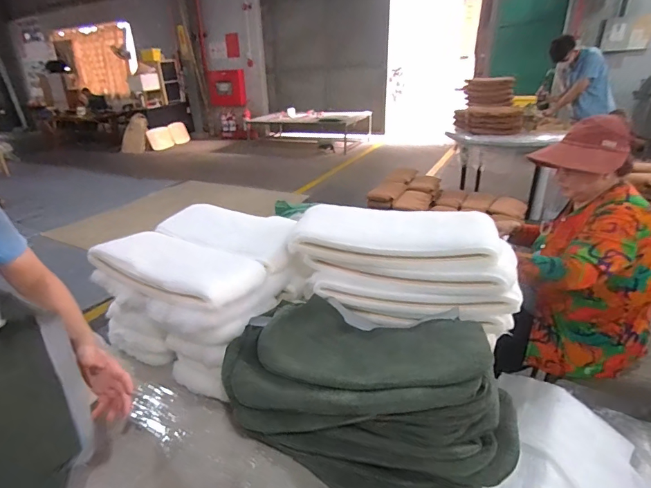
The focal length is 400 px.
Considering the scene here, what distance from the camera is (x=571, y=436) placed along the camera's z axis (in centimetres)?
127.0

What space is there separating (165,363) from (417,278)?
2.285 ft

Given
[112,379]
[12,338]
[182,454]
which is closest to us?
[12,338]

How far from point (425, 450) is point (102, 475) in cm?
64.3

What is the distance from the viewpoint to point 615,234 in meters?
1.27

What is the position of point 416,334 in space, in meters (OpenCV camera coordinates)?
(0.179, 0.184, 0.821)

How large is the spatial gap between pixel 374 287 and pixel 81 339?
63.9 centimetres

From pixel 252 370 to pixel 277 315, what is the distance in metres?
0.15

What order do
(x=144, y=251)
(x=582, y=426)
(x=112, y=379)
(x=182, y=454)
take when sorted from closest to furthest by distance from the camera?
(x=112, y=379)
(x=182, y=454)
(x=144, y=251)
(x=582, y=426)

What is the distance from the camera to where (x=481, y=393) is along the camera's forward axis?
0.69 meters

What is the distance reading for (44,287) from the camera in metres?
0.82

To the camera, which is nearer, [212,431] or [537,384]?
[212,431]

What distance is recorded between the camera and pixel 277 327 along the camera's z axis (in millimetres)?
828

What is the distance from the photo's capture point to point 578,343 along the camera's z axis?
4.683 feet

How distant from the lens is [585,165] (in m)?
1.38

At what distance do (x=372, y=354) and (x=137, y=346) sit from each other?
0.64 meters

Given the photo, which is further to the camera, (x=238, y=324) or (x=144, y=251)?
(x=144, y=251)

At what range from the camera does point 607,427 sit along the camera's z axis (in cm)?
126.8

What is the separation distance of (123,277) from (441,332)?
2.461 feet

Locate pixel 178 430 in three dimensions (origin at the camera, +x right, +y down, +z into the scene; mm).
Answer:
(-338, 426, 873)

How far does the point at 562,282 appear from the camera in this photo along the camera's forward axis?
50.06 inches

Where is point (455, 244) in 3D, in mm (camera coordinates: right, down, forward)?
(278, 1, 892)

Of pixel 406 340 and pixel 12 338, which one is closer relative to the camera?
pixel 12 338
